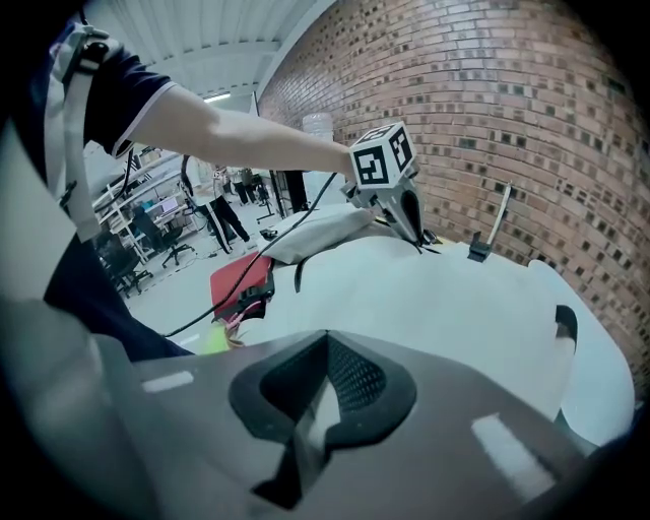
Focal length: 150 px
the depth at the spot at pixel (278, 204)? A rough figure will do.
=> approx. 149 centimeters
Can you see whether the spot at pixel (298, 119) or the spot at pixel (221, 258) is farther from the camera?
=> the spot at pixel (221, 258)
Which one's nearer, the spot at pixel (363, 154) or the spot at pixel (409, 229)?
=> the spot at pixel (363, 154)
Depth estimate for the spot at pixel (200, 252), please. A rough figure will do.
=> approx. 214 centimeters
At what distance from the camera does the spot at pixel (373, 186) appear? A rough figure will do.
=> approx. 20 centimeters
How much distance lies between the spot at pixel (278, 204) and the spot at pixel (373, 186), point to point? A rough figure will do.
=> approx. 147 centimeters
